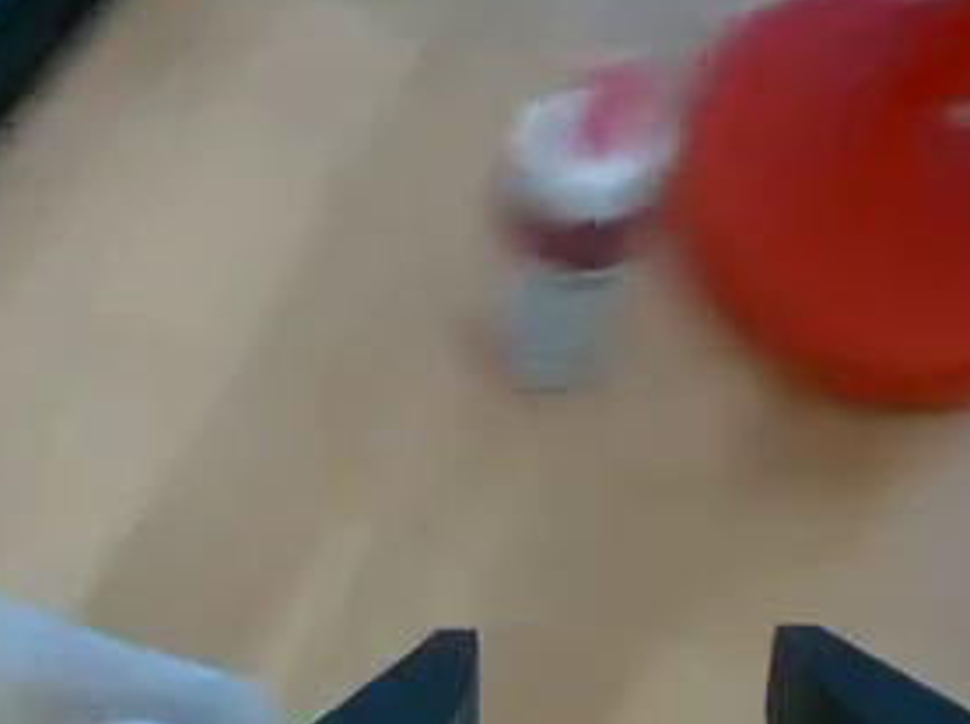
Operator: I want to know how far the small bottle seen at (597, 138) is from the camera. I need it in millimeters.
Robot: 251
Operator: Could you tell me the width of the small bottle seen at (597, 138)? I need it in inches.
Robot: 1.3
